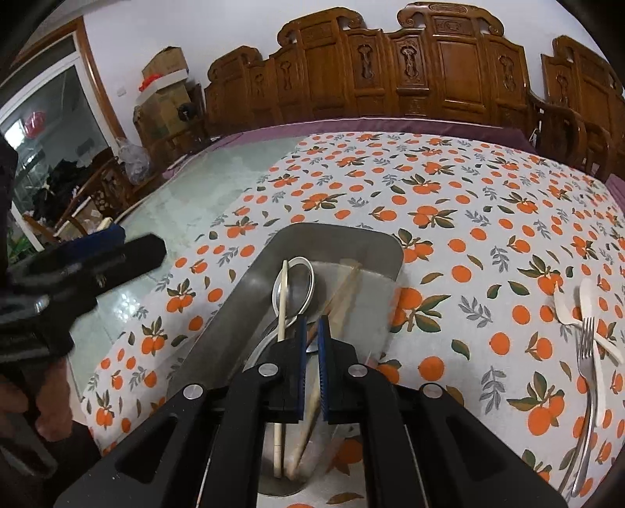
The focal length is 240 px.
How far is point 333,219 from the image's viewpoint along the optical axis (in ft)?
1.01

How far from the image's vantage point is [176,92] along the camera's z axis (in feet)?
4.27

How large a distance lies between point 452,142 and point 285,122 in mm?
1141

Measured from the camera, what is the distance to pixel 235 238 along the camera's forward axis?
13.26 inches

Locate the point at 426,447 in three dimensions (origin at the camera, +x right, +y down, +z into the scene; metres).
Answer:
(0.034, 0.054, 0.049)

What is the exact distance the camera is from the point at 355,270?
0.24 metres

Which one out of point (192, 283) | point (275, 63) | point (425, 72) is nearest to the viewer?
point (192, 283)

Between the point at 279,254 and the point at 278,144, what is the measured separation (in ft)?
1.63

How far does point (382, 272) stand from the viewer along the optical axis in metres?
0.22

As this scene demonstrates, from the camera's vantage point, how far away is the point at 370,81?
2.956 feet

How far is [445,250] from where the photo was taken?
229 millimetres

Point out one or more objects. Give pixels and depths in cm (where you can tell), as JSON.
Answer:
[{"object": "pale chopstick", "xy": [281, 297], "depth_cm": 20.8}, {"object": "fork", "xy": [586, 367]}, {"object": "metal tray", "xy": [340, 238], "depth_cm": 22.2}]

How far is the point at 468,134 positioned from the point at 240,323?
962 mm

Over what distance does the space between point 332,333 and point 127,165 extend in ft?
6.35

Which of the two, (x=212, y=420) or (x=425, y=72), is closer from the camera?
(x=212, y=420)

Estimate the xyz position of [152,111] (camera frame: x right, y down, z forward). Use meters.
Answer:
(-1.223, -1.169, 1.272)

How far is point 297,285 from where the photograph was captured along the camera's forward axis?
8.84 inches
